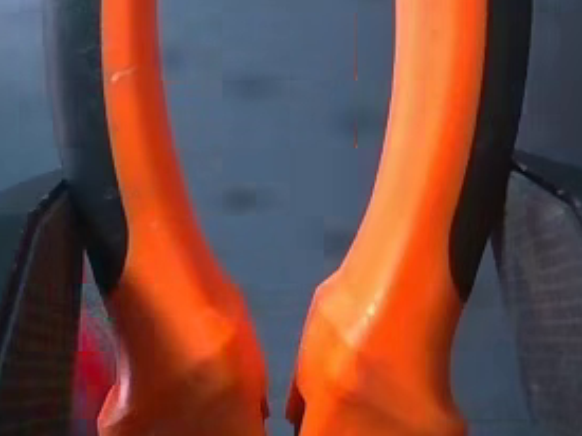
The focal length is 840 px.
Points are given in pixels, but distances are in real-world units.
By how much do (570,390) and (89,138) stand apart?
52 mm

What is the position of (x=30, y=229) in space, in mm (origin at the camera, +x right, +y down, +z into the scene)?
(-25, 1, 78)

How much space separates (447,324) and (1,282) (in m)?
0.04

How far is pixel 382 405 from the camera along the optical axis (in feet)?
0.29

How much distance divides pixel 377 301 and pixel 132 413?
0.03m

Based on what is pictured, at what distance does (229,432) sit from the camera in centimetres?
9.0

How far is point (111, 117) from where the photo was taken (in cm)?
8.4

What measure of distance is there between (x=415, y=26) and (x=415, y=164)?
1.4cm

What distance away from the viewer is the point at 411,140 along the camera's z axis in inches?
3.44

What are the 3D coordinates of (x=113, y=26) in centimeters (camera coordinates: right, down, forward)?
(-1.8, -2.0, 8.3)

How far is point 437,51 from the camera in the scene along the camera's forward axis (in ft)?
0.28

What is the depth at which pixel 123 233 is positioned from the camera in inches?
3.38

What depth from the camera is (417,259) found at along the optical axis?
87 millimetres

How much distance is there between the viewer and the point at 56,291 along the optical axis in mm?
80

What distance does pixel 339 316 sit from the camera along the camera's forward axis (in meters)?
0.09

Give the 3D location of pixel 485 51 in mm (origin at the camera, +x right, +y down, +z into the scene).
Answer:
(19, -17, 84)
